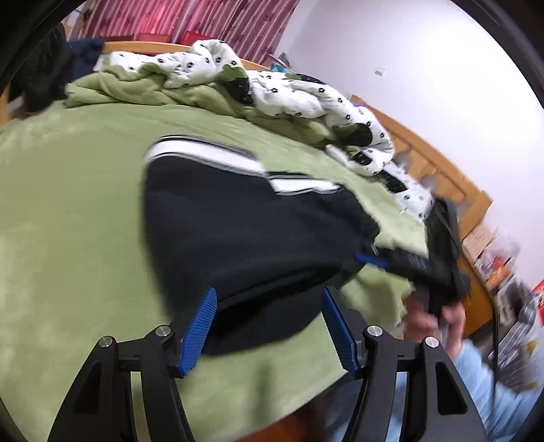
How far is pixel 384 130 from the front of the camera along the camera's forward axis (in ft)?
2.606

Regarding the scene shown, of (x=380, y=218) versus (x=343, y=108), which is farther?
(x=343, y=108)

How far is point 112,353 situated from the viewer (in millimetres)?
56

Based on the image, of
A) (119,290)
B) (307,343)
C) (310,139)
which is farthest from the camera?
(310,139)

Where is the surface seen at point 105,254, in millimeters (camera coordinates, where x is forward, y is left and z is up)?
(208, 210, -23)

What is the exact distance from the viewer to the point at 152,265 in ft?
0.763

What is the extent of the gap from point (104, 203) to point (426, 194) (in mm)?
1368

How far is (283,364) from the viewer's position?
0.713ft

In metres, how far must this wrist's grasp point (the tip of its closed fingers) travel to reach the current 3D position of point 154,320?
0.150

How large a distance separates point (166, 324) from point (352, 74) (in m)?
2.111

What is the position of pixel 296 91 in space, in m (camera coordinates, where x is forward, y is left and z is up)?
(0.688, -0.110, 0.574)

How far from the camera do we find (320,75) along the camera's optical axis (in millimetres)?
1623

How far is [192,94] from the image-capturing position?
0.613 m

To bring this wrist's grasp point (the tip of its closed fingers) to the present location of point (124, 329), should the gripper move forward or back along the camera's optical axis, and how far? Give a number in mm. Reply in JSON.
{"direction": "forward", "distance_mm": 36}

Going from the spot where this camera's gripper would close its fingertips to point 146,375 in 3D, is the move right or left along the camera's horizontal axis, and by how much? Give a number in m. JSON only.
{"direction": "left", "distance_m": 0.042}

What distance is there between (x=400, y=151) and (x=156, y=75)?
4.784ft

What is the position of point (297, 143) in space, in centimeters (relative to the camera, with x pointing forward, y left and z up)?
(80.8, -11.8, 38.5)

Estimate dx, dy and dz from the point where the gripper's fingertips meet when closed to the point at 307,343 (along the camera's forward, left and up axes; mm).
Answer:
(120, -52, -108)

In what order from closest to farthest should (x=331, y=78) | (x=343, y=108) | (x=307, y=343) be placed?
(x=307, y=343)
(x=343, y=108)
(x=331, y=78)

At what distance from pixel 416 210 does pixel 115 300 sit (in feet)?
3.761

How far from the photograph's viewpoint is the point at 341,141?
0.852 m

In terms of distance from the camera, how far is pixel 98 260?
19.8cm

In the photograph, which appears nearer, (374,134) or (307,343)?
(307,343)

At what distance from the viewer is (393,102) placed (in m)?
1.160

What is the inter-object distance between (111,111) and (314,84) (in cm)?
77.1

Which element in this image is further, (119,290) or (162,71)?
(162,71)

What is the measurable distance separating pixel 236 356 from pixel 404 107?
5.818 feet
